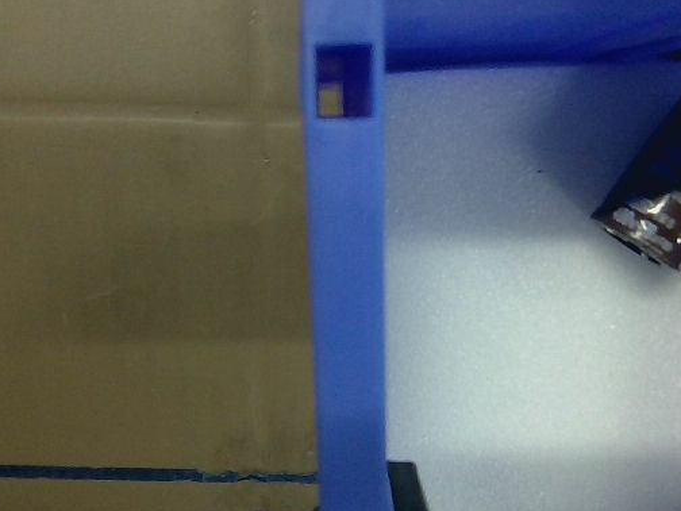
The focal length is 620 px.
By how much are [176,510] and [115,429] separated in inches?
2.66

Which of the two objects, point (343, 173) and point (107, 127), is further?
point (107, 127)

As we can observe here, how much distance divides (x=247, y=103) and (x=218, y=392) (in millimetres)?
182

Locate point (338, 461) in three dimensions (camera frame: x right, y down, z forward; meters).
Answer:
(0.000, 0.033, 0.100)

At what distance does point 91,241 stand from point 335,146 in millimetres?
322

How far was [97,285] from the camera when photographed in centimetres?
38.1

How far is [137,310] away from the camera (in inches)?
15.19

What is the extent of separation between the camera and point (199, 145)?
1.197 ft

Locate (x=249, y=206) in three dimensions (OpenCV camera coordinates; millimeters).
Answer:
(-55, -29, 374)

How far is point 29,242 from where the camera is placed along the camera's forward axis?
374mm

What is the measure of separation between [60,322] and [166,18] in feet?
0.636

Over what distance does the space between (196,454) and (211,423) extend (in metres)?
0.024

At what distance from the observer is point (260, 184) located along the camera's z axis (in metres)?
0.371

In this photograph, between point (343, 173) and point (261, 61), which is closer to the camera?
point (343, 173)

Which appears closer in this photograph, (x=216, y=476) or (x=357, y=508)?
(x=357, y=508)

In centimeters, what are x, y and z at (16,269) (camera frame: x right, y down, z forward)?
(-19.7, 0.9, 37.7)

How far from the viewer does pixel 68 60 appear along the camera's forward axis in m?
0.352

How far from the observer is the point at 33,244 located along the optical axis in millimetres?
374

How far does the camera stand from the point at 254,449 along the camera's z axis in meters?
0.407

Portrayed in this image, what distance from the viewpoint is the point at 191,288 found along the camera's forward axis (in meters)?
0.384

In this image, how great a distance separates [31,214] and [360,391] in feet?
1.095
